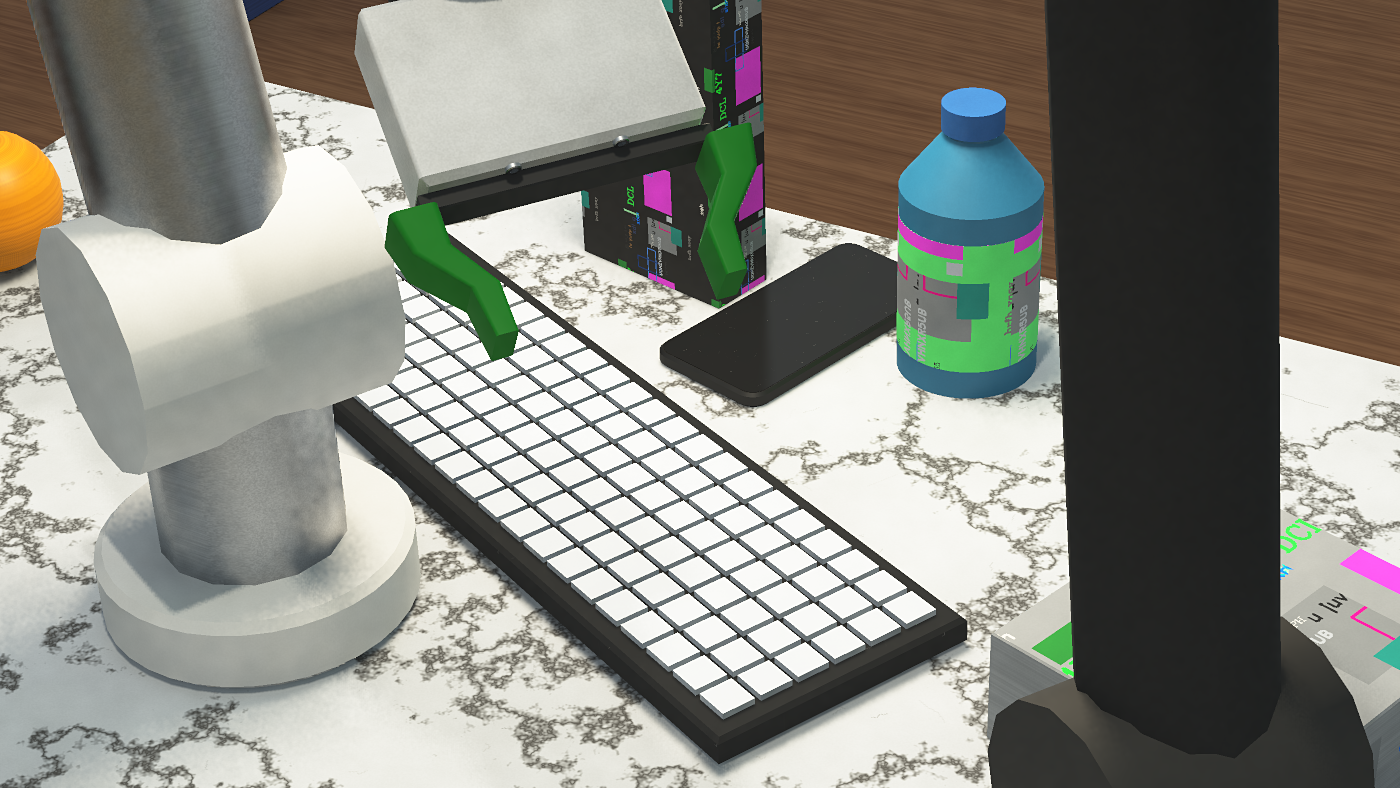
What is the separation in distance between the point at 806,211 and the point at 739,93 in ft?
5.43

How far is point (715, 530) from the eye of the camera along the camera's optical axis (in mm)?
1163

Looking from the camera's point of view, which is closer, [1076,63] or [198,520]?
[1076,63]

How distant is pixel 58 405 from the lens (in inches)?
51.02

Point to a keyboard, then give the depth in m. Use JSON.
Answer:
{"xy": [641, 526], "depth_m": 1.167}

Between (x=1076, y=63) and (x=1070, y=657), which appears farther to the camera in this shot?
(x=1070, y=657)

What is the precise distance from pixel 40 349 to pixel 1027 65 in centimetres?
207.5

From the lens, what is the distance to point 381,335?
1.07m

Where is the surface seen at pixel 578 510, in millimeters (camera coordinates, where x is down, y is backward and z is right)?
(52, -1179, -54)

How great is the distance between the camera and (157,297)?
1.02 meters

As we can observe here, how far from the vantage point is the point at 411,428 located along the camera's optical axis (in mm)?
1239

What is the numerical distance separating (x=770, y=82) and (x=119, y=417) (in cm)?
222.9

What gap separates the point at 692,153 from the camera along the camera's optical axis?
799 mm

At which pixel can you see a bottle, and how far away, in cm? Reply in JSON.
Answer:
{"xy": [969, 255], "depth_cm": 123.3}

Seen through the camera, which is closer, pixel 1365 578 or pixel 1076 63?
pixel 1076 63

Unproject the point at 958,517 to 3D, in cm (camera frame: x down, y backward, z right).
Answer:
(5.6, -119.5, 11.7)

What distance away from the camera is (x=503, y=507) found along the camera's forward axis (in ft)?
3.88

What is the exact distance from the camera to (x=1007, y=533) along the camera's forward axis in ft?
3.88

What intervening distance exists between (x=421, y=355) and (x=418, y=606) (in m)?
0.18
